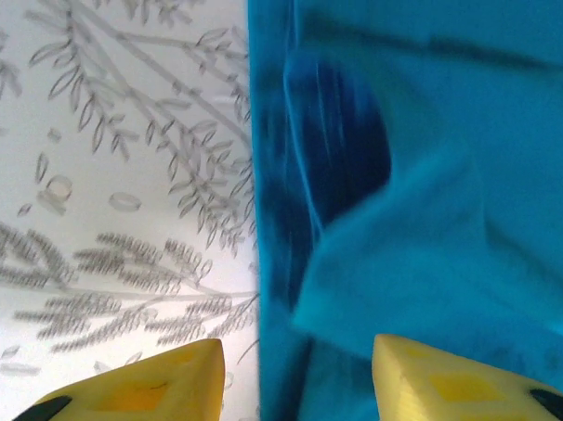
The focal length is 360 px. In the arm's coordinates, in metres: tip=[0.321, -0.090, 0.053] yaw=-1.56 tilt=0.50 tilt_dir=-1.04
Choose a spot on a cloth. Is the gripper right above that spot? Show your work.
Cloth: pixel (420, 129)
Where the gripper would land: (252, 300)
Error right in the picture: about 0.062 m
Error up in the picture: about 0.058 m
Picture right, in the arm's axes = (cos(yaw), sin(yaw)) = (cos(-1.56), sin(-1.56)) = (0.011, -1.000)
Picture up, in the arm's axes = (-sin(yaw), cos(yaw)) = (1.000, 0.011)
Move = error right * picture right + error up * picture up = 0.062 * (0.011, -1.000) + 0.058 * (1.000, 0.011) = (0.059, -0.061) m
Target = tip + move = (0.321, -0.090) + (0.059, -0.061) = (0.380, -0.151) m
Distance to move = sqrt(0.059^2 + (-0.061)^2) = 0.085 m
Lined up (within 0.02 m)? 0.085 >= 0.02, so no
